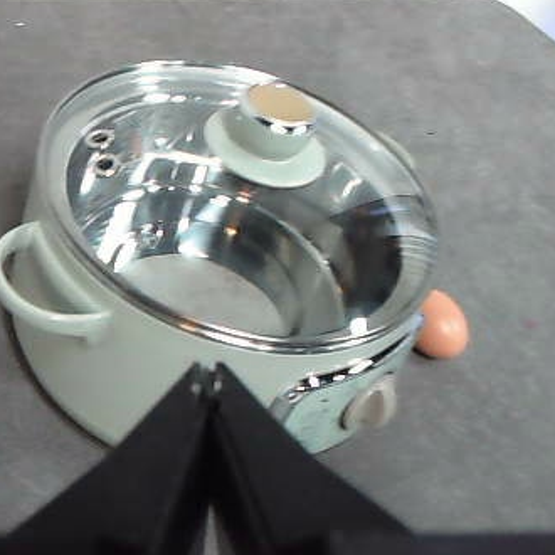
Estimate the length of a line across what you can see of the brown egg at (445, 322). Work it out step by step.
Actual size ≈ 4.5 cm
Edges: (440, 356), (449, 297)
Size in pixels = √((449 - 440)² + (356 - 297)²) = 60 px
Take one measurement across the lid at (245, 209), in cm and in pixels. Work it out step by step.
Actual size ≈ 23.0 cm
Edges: (50, 122), (424, 290)
Size in pixels = √((424 - 50)² + (290 - 122)²) = 410 px
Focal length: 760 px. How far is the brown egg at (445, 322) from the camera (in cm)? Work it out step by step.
Distance from the camera = focal length · actual size / size in pixels = 760 · 4.5 / 60 = 57.0 cm
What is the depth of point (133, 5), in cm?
83.3
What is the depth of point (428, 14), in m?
1.030
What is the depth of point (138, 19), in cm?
81.7
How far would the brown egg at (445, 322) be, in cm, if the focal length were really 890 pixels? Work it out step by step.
Distance from the camera = focal length · actual size / size in pixels = 890 · 4.5 / 60 = 66.8 cm
